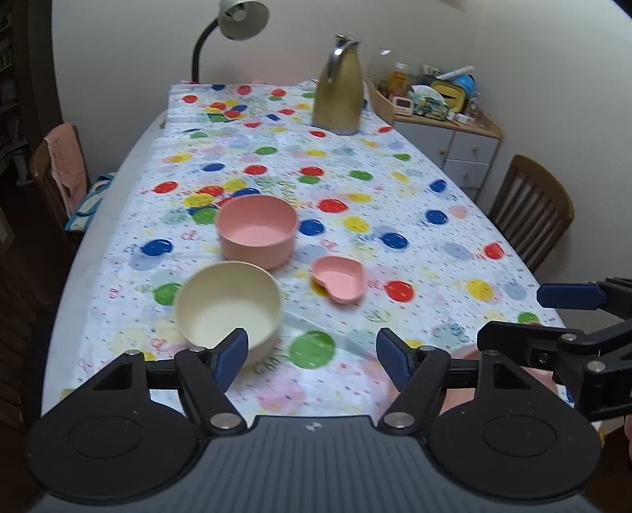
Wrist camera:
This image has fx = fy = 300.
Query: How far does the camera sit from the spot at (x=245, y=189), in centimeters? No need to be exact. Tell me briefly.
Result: The spot at (x=245, y=189) has a depth from the camera of 53 centimeters.
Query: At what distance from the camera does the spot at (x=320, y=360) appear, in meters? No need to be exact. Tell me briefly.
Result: The estimated depth of the spot at (x=320, y=360) from the camera is 0.31 meters.
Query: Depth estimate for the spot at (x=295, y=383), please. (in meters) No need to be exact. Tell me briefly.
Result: The camera sees the spot at (x=295, y=383) at a depth of 0.29 meters.
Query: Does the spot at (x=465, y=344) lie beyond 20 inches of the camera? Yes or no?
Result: No.
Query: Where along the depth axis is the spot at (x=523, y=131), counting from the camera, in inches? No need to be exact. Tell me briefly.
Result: The spot at (x=523, y=131) sits 36 inches from the camera.
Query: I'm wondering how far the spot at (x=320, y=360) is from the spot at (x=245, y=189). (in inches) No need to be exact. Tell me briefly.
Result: Measured in 3D, the distance from the spot at (x=245, y=189) to the spot at (x=320, y=360) is 14 inches.
